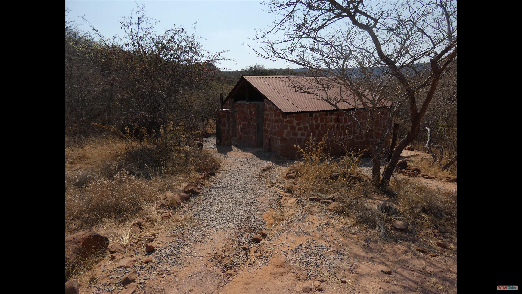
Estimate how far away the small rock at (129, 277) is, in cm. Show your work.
Opposite edges: (121, 282), (137, 273)
Real span: about 22.2 cm
Span in the image = sqrt((137 - 121)^2 + (282 - 273)^2) = 18 px
Focal length: about 270 px
Distance from the camera = focal length * real span / span in the image = 270 * 22.2 / 18 = 333.0 cm
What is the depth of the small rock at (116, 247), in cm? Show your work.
Opposite edges: (107, 247), (122, 247)
Real span: about 21.7 cm
Span in the image = 122 - 107 = 15 px
Distance from the camera = focal length * real span / span in the image = 270 * 21.7 / 15 = 390.6 cm
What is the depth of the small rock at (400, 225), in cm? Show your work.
Opposite edges: (393, 224), (408, 227)
Real span: about 24.5 cm
Span in the image = sqrt((408 - 393)^2 + (227 - 224)^2) = 15 px
Distance from the camera = focal length * real span / span in the image = 270 * 24.5 / 15 = 441.0 cm
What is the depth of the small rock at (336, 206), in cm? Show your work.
Opposite edges: (328, 205), (344, 209)
Real span: about 31.0 cm
Span in the image = sqrt((344 - 328)^2 + (209 - 205)^2) = 16 px
Distance from the camera = focal length * real span / span in the image = 270 * 31.0 / 16 = 523.1 cm
